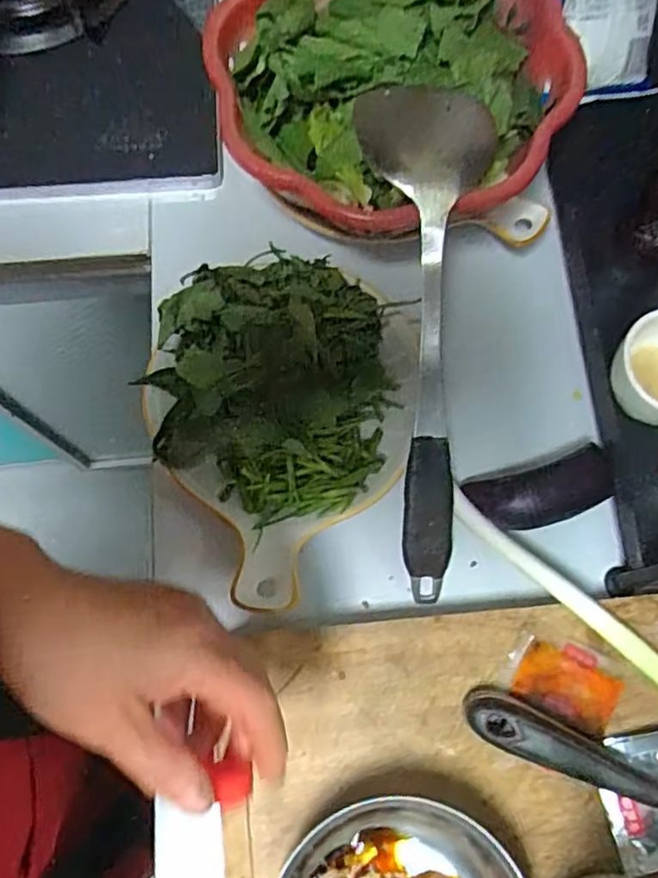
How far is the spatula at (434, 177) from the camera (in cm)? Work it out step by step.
Opposite edges: (375, 88), (434, 602)
Real size ≈ 34.5 cm
Size in the image = √((434 - 375)² + (602 - 88)²) = 517 px
Focal length ≈ 660 px
Distance from the camera = focal length · real size / size in the image = 660 · 34.5 / 517 = 44.0 cm
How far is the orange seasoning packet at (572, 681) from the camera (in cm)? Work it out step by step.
Opposite edges: (520, 653), (617, 706)
Real size ≈ 6.6 cm
Size in the image = √((617 - 520)² + (706 - 653)²) = 111 px
Distance from the camera = focal length · real size / size in the image = 660 · 6.6 / 111 = 39.2 cm
